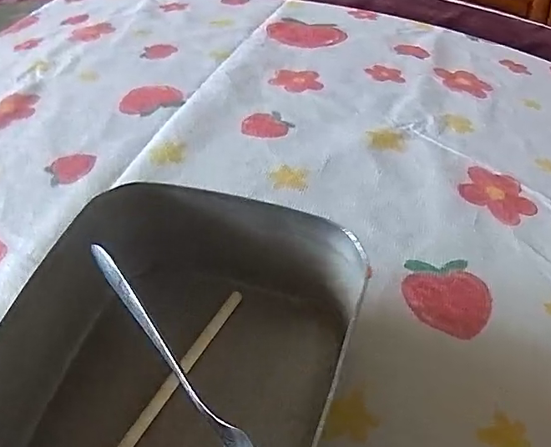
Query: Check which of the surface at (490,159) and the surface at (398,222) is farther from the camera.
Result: surface at (490,159)
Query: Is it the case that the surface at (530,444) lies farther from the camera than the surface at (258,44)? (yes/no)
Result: no
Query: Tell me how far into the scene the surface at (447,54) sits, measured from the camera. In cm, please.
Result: 49.3
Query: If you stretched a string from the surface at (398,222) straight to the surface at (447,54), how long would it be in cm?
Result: 28.8
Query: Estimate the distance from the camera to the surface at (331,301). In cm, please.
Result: 22.6
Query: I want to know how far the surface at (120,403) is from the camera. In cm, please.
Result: 20.1
